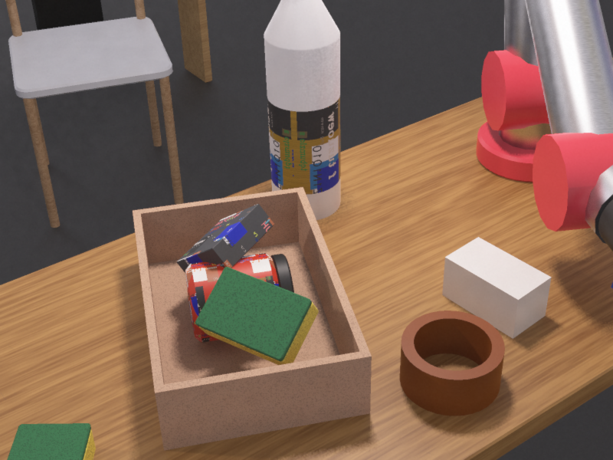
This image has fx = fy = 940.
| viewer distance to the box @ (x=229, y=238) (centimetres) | 97.2 |
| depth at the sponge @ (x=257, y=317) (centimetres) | 89.9 |
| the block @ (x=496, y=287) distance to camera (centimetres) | 98.5 |
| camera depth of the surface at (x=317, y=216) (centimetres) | 118.4 |
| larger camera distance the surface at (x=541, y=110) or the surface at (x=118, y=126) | surface at (x=118, y=126) |
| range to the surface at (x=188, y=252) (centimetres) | 102.4 |
